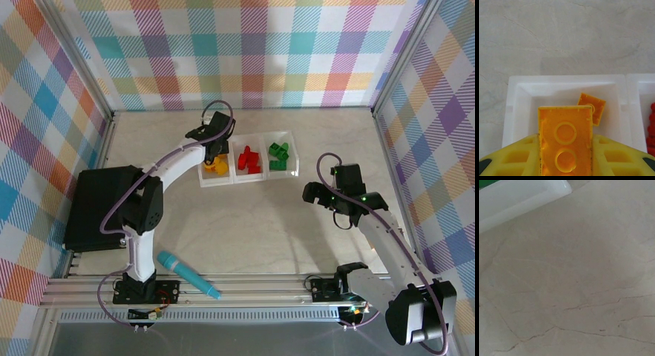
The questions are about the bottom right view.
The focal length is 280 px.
> I need to know: is point (531, 328) nearer the camera than point (628, 319) is? Reply YES or NO.
NO
> I need to know: is point (626, 281) nearer the camera than point (532, 271) is? Reply YES or NO.
YES
> What's the distance between point (531, 328) and point (532, 271) (centimetres)?
5.0 cm
